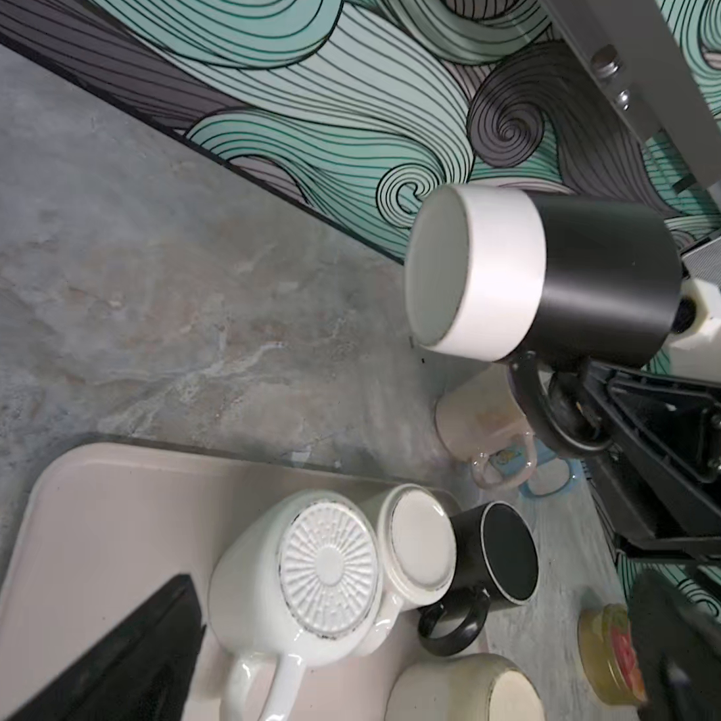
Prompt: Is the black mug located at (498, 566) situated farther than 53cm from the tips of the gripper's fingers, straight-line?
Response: no

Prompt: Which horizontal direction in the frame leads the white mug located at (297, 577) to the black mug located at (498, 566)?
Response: right

